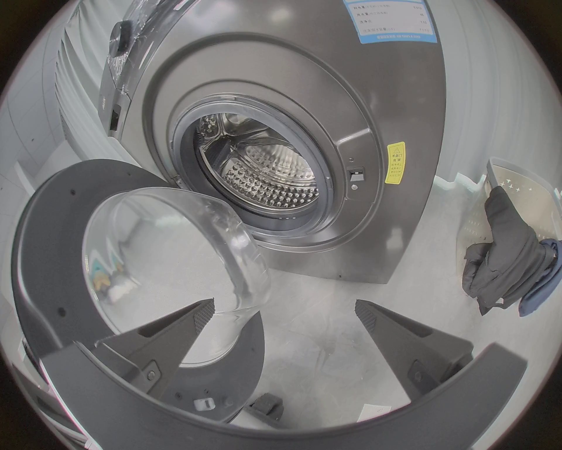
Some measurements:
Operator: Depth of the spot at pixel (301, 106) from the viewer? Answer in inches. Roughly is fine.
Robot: 5 in
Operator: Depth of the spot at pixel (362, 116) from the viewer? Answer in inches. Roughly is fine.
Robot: 4 in
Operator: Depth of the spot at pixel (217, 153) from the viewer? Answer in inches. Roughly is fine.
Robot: 18 in
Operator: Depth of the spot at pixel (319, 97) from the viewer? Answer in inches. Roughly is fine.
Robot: 5 in
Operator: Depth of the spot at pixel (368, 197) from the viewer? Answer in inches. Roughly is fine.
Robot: 7 in
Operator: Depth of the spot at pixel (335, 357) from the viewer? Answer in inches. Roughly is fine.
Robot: 15 in
